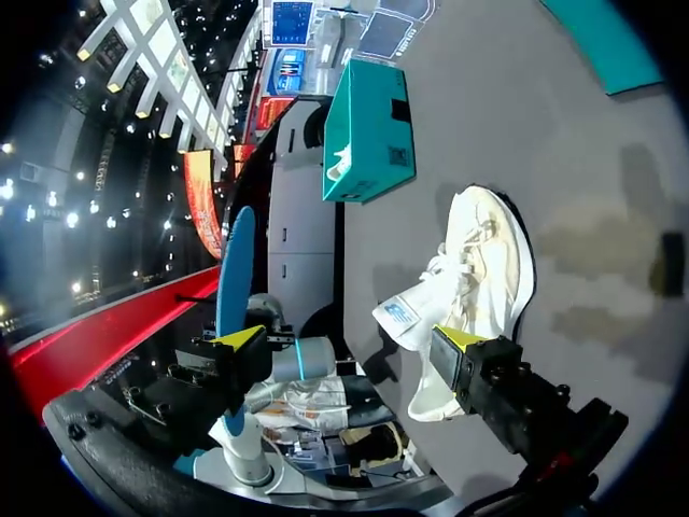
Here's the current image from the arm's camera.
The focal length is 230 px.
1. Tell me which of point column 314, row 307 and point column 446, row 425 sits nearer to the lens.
point column 446, row 425
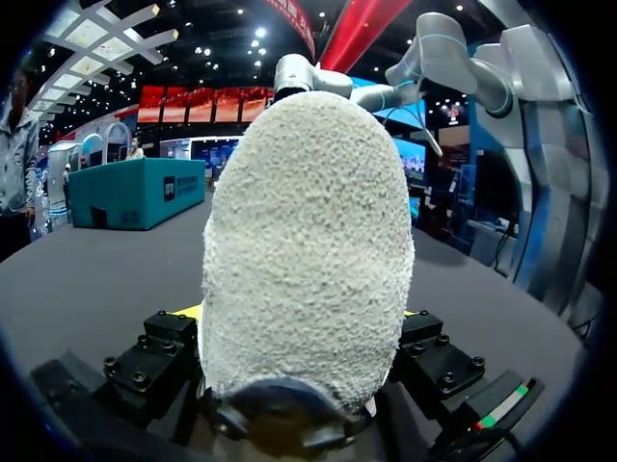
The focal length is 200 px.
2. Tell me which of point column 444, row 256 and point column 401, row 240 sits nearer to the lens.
point column 401, row 240
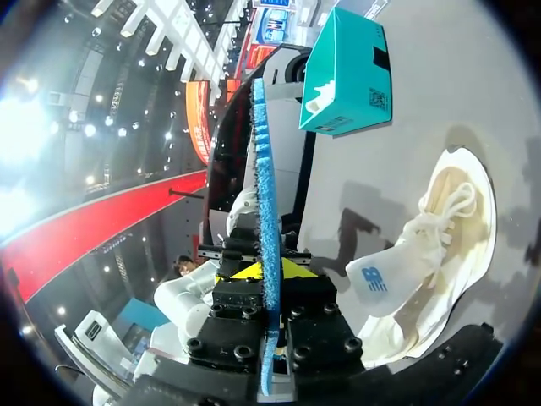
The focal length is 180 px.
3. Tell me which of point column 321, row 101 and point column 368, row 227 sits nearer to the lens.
point column 368, row 227
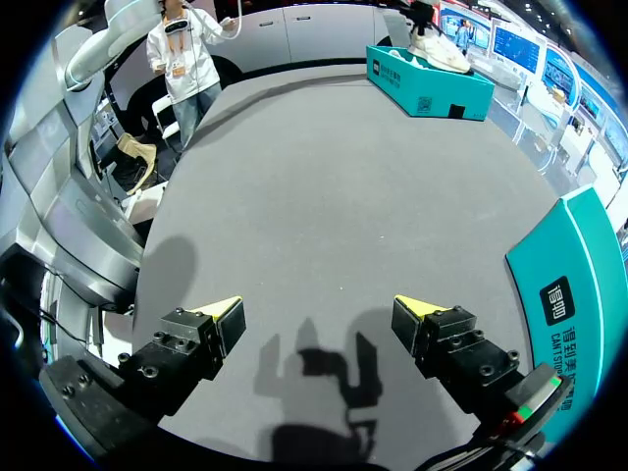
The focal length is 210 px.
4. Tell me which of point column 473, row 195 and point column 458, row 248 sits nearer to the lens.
point column 458, row 248
